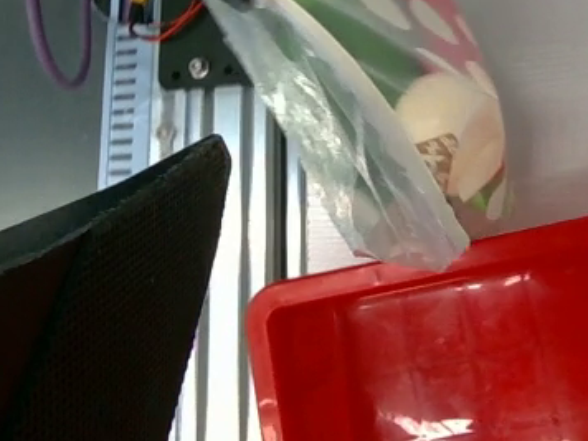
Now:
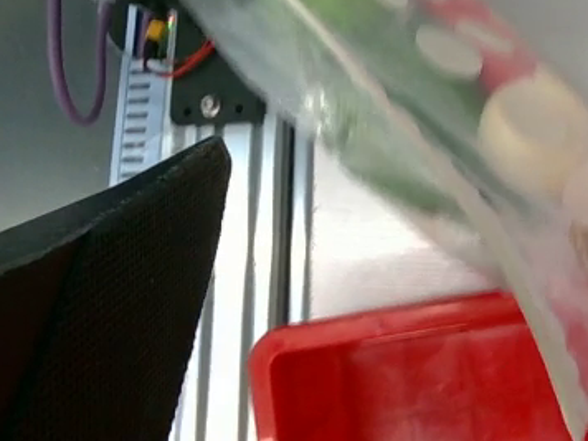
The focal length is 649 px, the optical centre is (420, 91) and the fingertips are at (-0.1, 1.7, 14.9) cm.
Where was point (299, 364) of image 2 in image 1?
[297, 319]
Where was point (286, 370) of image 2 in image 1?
[283, 326]
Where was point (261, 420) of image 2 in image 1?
[260, 378]
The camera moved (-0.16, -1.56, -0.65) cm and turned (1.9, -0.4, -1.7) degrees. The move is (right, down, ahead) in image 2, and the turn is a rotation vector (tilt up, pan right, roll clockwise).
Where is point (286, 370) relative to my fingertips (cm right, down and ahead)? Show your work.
In image 1: (283, 326)
Lens distortion: small
With the camera's turn undone = (283, 326) rotated by (-1.9, 0.4, 1.7) degrees = (279, 346)
Parallax in y = 346 - 370 = -24 px
Pixels from centre = 346 - 91 = 255 px
Depth = (focal length * move down - pixels from centre * move ahead) / parallax = (649 * (-1.56) - 255 * (-0.65)) / (-24) = (-1012.44 - (-165.75)) / (-24) = -846.69 / (-24) = 35.3 cm
Right of the camera ≈ -7.3 cm
Down from the camera ≈ 15.3 cm
Offset = (right, down, depth) - fingertips = (-7.3, 15.3, 35.3) - (-0.1, 1.7, 14.9) = (-7.2, 13.6, 20.4) cm
Between the fingers? no
